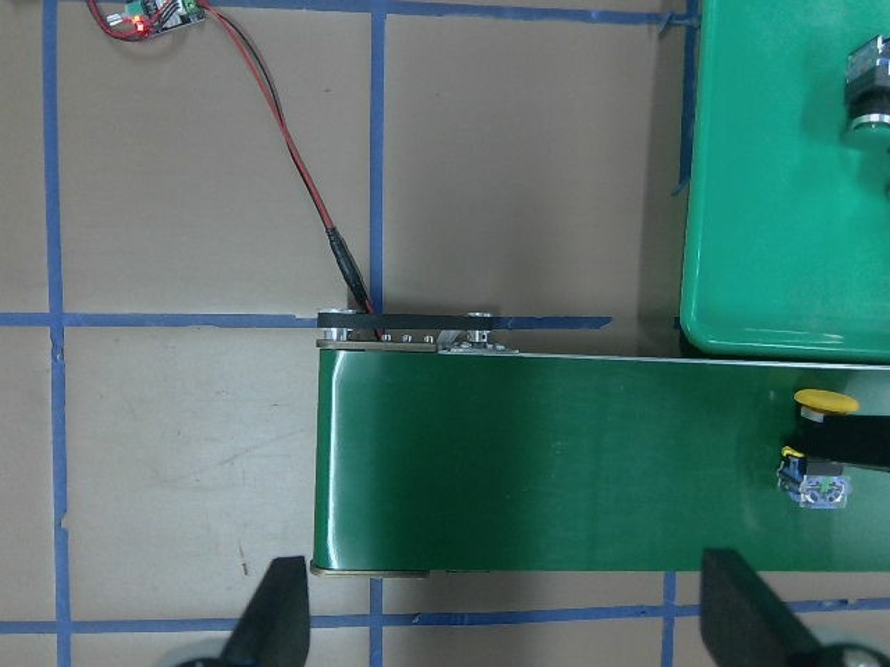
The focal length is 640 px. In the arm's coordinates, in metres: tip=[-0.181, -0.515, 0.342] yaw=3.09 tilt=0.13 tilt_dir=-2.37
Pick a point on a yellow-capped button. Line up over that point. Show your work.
Yellow-capped button: at (816, 399)
Where the gripper would land: (435, 414)
Error right in the image ≈ 0.266 m
Error up in the image ≈ 0.001 m
Image right, in the arm's axes = (cos(yaw), sin(yaw)) = (cos(3.09), sin(3.09)) = (-0.999, 0.052)
Image up, in the arm's axes = (-sin(yaw), cos(yaw)) = (-0.052, -0.999)
Move = error right × image right + error up × image up = 0.266 × (-0.999, 0.052) + 0.001 × (-0.052, -0.999) = (-0.266, 0.013) m
Target = tip + move = (-0.181, -0.515) + (-0.266, 0.013) = (-0.447, -0.502) m
Distance to move = √((-0.266)² + 0.013²) = 0.266 m
Lined up before the move (within 0.02 m)? 0.266 ≥ 0.02, so no
